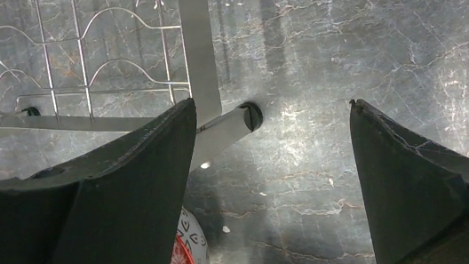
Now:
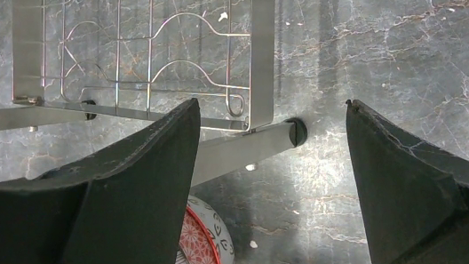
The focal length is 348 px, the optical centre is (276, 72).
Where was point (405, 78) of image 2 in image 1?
[353, 50]
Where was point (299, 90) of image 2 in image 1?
[249, 73]
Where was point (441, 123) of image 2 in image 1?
[392, 91]
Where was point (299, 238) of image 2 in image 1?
[269, 218]
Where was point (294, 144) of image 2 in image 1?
[250, 129]
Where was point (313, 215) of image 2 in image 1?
[279, 194]
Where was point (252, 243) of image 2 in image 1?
[225, 228]
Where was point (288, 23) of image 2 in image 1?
[227, 4]
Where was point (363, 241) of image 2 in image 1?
[330, 212]
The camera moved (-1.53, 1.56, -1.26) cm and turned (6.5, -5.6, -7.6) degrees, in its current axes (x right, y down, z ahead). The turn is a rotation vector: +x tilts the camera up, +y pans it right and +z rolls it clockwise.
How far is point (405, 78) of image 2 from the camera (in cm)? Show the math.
In image 1: (353, 50)
Lens distortion: small
With the camera's turn undone = (353, 50) rotated by (-6.5, 5.6, 7.6) degrees = (389, 102)
Disparity in y = 102 - 78 = 24 px
Pixels from centre = 102 - 72 = 30 px
Depth = (focal length · move down - pixels from centre · move ahead) / disparity = (348 · 1.56 - 30 · (-1.26)) / 24 = (542.88 - (-37.8)) / 24 = 580.68 / 24 = 24.2 cm
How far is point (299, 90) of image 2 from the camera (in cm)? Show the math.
In image 1: (249, 73)
Lens distortion: small
With the camera's turn undone = (249, 73) rotated by (-6.5, 5.6, 7.6) degrees = (280, 111)
Disparity in y = 111 - 90 = 21 px
Pixels from centre = 111 - 72 = 39 px
Depth = (focal length · move down - pixels from centre · move ahead) / disparity = (348 · 1.56 - 39 · (-1.26)) / 21 = (542.88 - (-49.14)) / 21 = 592.02 / 21 = 28.2 cm
